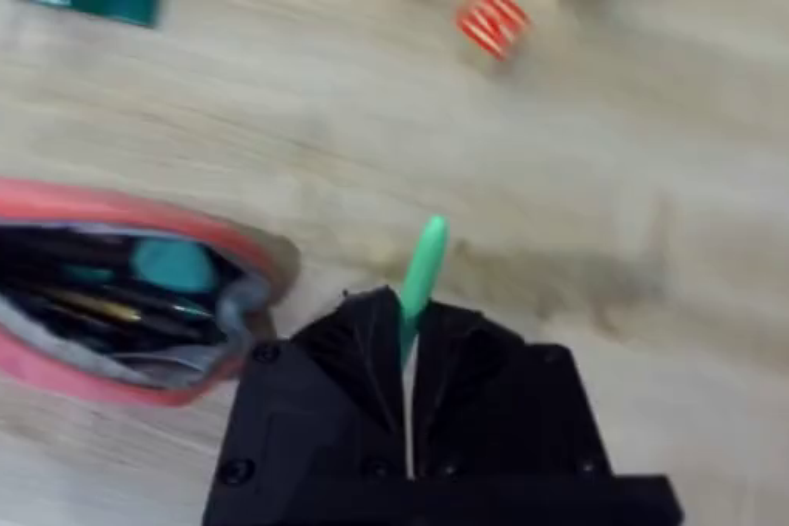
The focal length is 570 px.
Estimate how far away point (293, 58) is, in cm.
33.7
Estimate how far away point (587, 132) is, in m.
0.337
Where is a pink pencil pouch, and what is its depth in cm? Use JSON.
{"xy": [93, 288], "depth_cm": 29.1}
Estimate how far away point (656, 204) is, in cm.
33.5
